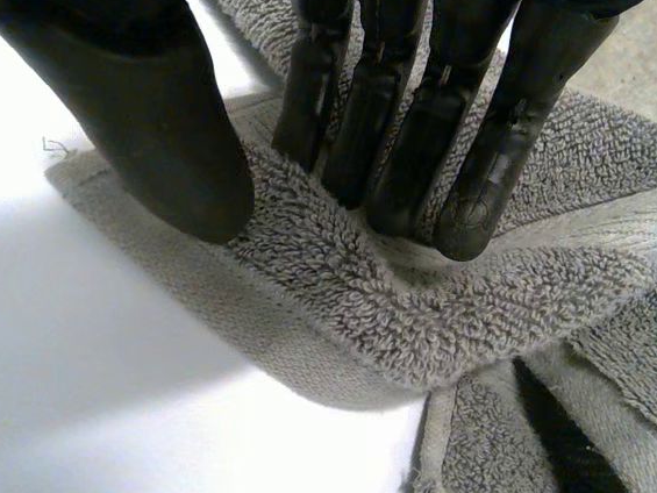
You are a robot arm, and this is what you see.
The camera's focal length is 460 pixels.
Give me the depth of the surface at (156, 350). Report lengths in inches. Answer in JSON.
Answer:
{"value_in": 4.6}
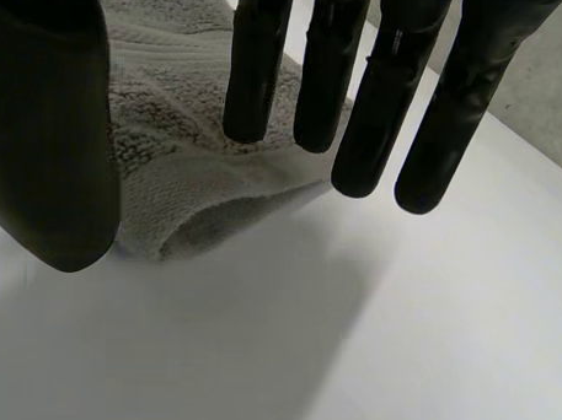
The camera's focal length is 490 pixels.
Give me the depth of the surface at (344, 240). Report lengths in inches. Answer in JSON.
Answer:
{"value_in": 7.7}
